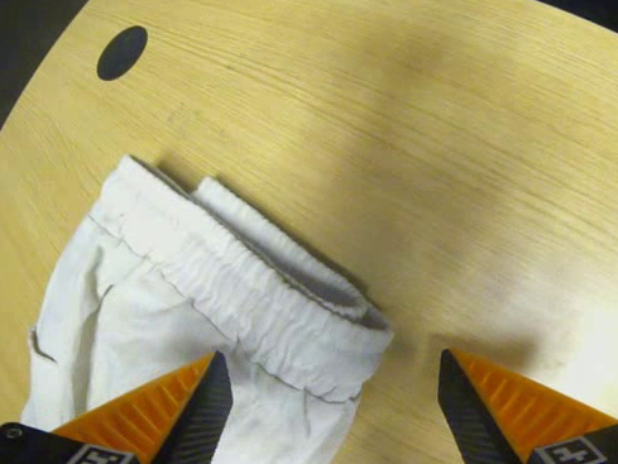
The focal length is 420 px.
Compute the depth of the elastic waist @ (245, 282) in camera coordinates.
Roughly 17.3 centimeters.
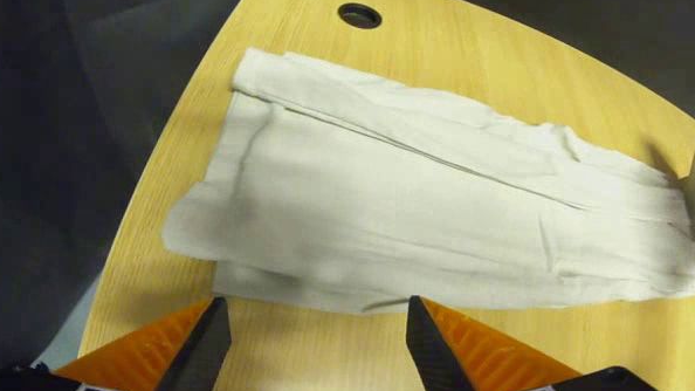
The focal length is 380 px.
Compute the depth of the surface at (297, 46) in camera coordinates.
Roughly 35.6 centimeters.
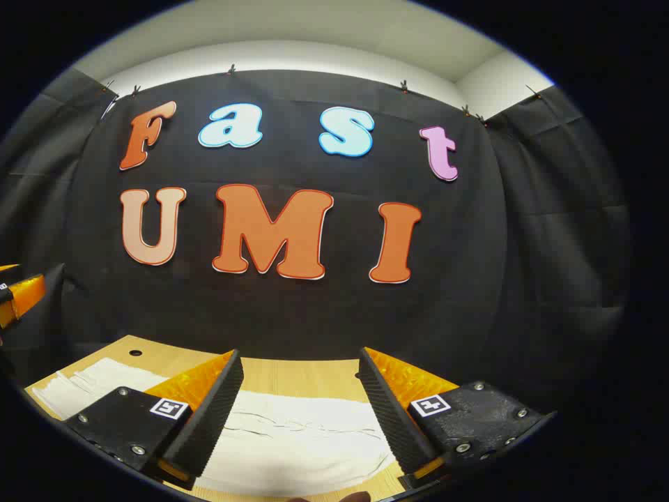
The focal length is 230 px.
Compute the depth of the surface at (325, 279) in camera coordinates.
Roughly 69.1 centimeters.
